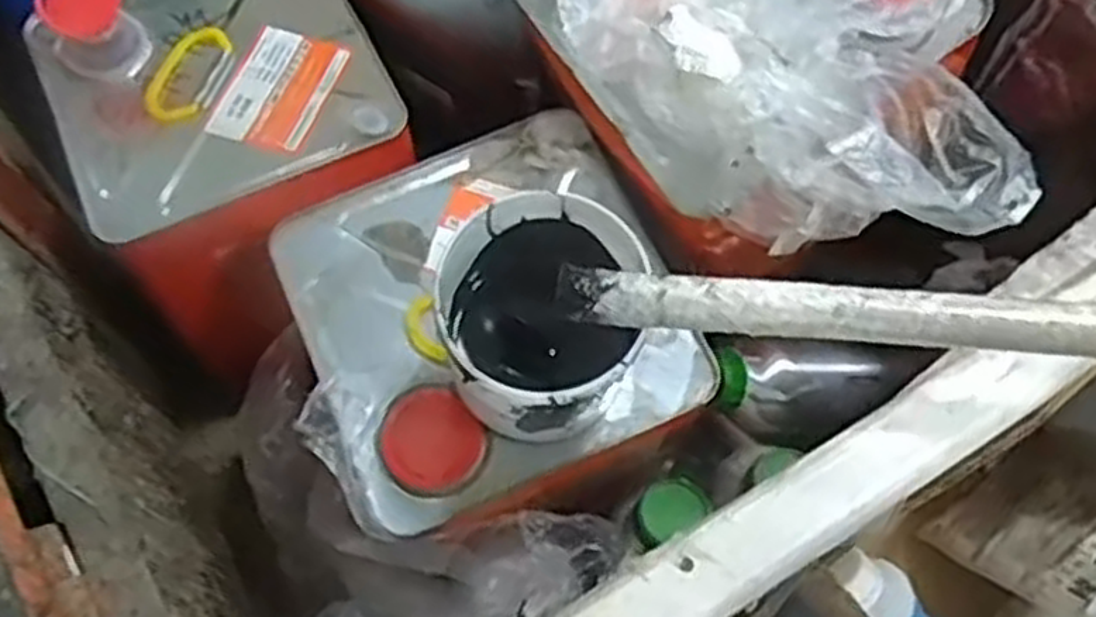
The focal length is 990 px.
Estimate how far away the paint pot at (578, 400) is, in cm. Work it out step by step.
Edges: (538, 190), (538, 442)
Actual span ≈ 14.8 cm
Span in pixels = 442 - 190 = 252 px
Distance from the camera = focal length * actual span / span in pixels = 990 * 14.8 / 252 = 58.1 cm
